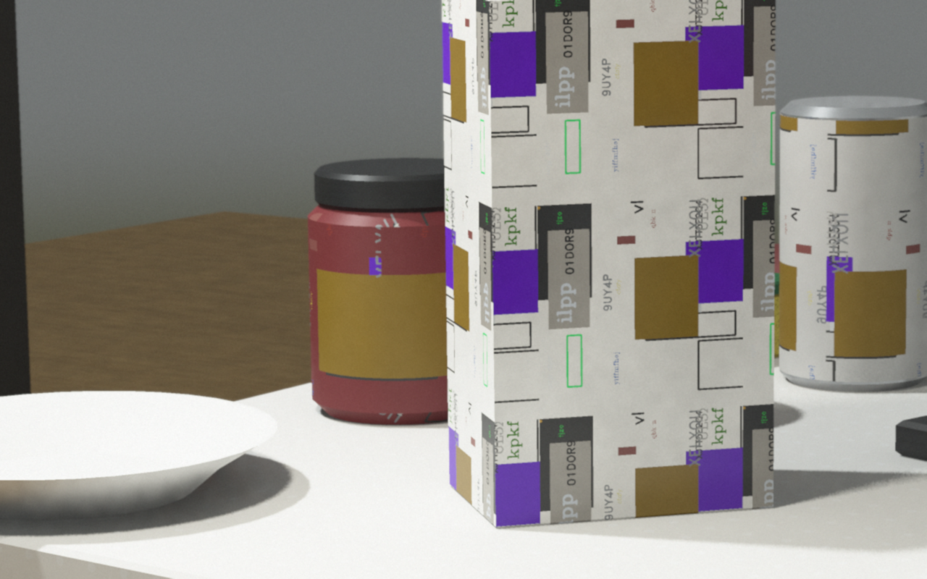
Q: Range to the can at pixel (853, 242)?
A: 1141 millimeters
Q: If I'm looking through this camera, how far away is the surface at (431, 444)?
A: 1064 millimeters
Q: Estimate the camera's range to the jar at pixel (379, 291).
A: 1087 millimeters
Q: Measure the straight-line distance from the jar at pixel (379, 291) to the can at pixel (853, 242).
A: 207 millimeters
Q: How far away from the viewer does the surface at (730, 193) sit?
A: 929 millimeters
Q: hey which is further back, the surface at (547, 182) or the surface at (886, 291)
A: the surface at (886, 291)
